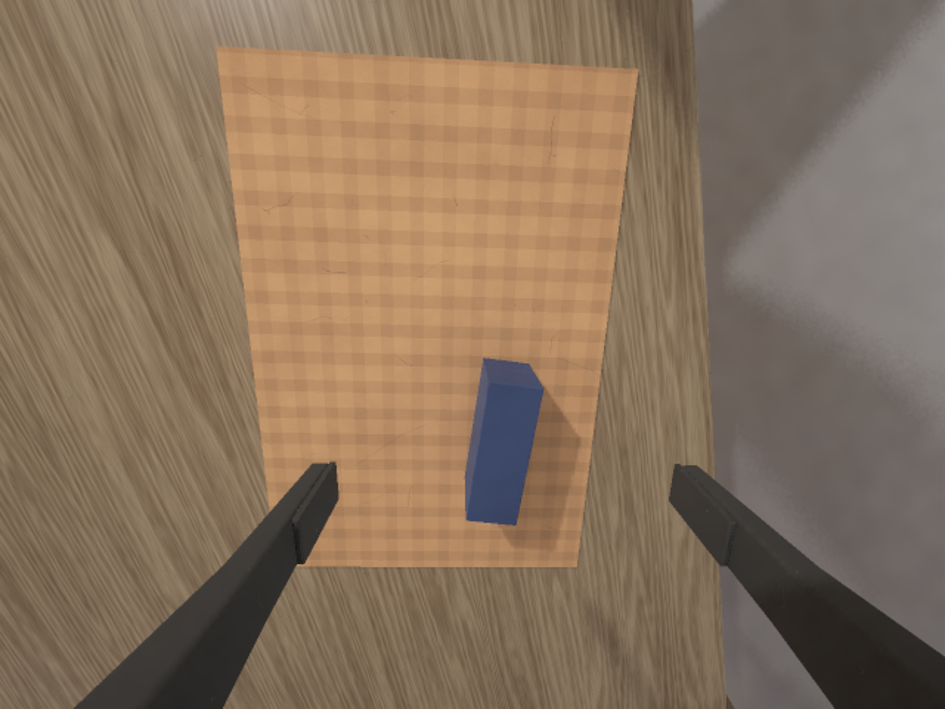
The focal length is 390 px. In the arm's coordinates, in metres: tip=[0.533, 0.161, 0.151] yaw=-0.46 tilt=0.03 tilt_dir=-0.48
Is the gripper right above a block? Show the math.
Block: at (501, 440)
Going straight down, the gripper lands at: (477, 339)
Offset right in the picture ≈ 0.013 m
Offset up in the picture ≈ -0.051 m
Picture right, in the arm's axes = (cos(yaw), sin(yaw)) = (cos(-0.46), sin(-0.46)) = (0.896, -0.444)
Picture up, in the arm's axes = (-sin(yaw), cos(yaw)) = (0.444, 0.896)
Move = offset right × picture right + offset up × picture up = 0.013 × (0.896, -0.444) + (-0.051) × (0.444, 0.896) = (-0.011, -0.051) m
New position = tip + move = (0.533, 0.161) + (-0.011, -0.051) = (0.522, 0.110) m
Length of the move = √((-0.011)² + (-0.051)²) = 0.052 m
Lined up (within 0.02 m)? 0.052 ≥ 0.02, so no
